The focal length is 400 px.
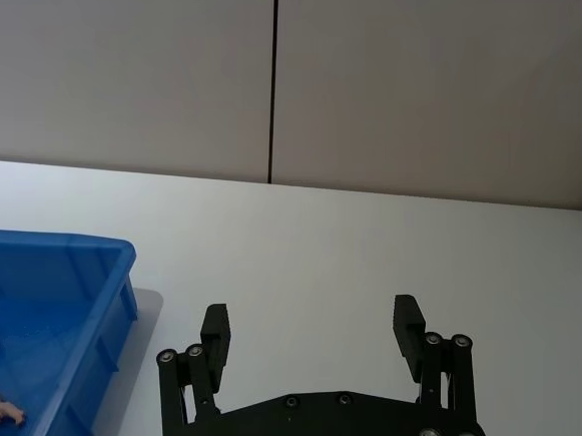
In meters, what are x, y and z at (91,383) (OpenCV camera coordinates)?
(-0.134, 0.111, 0.268)

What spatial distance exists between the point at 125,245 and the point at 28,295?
113 millimetres

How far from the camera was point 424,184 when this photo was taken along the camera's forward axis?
1.639 ft

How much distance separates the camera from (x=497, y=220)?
0.48m

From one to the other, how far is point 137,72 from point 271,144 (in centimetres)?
16.9

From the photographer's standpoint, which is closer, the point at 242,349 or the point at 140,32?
the point at 242,349

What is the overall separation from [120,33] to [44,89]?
0.401ft

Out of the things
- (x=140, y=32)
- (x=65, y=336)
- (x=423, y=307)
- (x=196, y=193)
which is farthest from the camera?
(x=196, y=193)

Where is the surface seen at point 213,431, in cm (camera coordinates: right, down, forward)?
(-2.1, 5.8, 10.7)

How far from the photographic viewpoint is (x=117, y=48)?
16.42 inches

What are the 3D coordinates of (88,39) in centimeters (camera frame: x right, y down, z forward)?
(-21.2, -18.8, 41.3)

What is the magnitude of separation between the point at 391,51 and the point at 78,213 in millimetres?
379

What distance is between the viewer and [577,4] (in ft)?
1.16

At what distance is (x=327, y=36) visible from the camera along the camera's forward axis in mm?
393

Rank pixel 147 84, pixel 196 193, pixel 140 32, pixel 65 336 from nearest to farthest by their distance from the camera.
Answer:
pixel 65 336, pixel 140 32, pixel 147 84, pixel 196 193

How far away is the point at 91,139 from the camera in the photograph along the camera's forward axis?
490mm

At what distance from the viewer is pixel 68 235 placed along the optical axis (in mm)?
312

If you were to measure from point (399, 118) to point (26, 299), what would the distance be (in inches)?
16.09

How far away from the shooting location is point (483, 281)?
40.3 cm

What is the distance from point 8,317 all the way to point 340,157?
367 mm

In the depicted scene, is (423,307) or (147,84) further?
(147,84)

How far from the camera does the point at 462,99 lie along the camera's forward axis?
0.42 metres

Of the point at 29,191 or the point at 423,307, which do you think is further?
the point at 29,191
